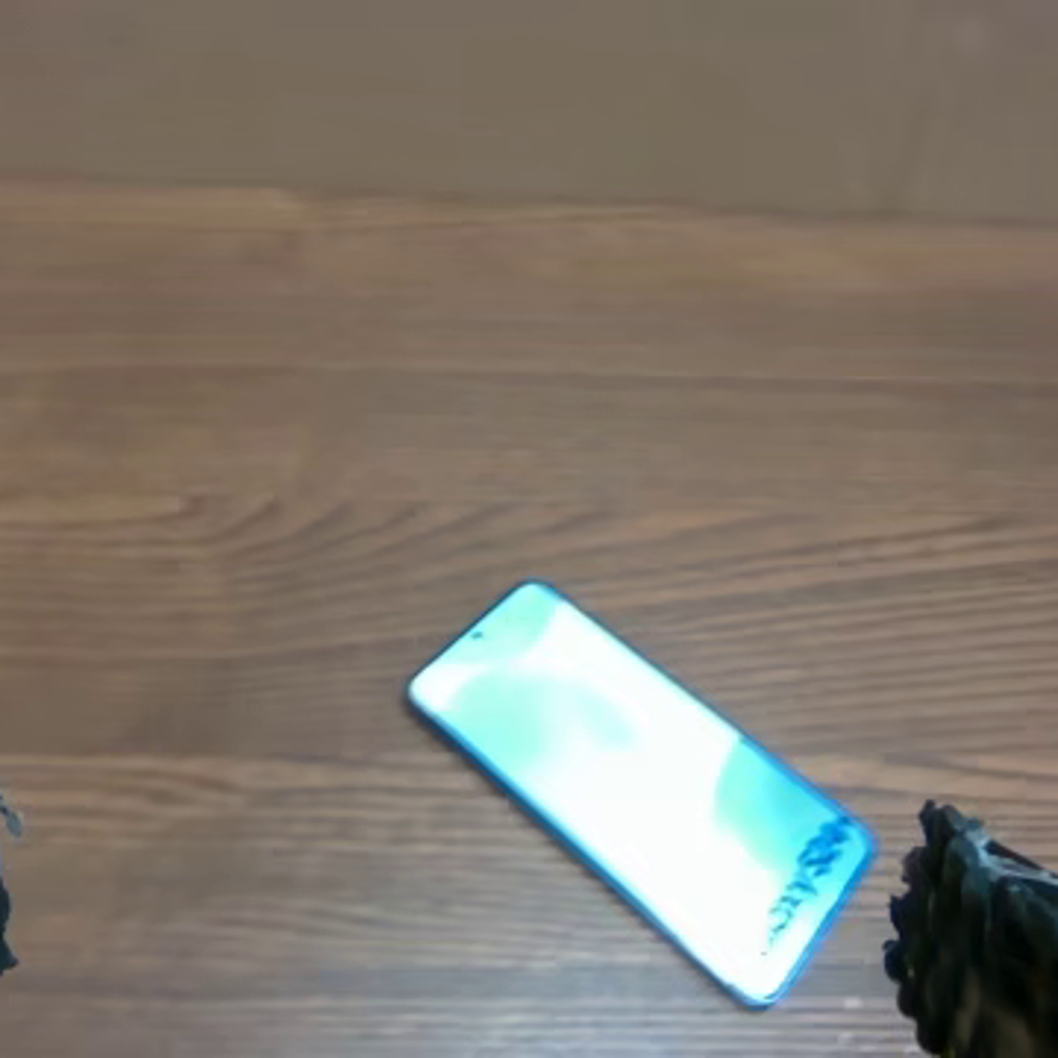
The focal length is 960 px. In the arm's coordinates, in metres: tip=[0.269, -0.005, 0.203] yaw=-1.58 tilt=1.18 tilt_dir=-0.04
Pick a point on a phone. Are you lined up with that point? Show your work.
Phone: pixel (718, 841)
Going straight down, the gripper lands: below the picture
Offset right in the picture ~ 0.101 m
Offset up in the picture ~ 0.095 m
Picture right, in the arm's axes = (cos(yaw), sin(yaw)) = (cos(-1.58), sin(-1.58)) = (-0.009, -1.000)
Picture up, in the arm's axes = (-sin(yaw), cos(yaw)) = (1.000, -0.009)
Move = offset right * picture right + offset up * picture up = 0.101 * (-0.009, -1.000) + 0.095 * (1.000, -0.009) = (0.094, -0.102) m
New position = tip + move = (0.269, -0.005) + (0.094, -0.102) = (0.363, -0.107) m
Length of the move = sqrt(0.094**2 + (-0.102)**2) = 0.139 m
Lined up (within 0.02 m)? 0.139 >= 0.02, so no
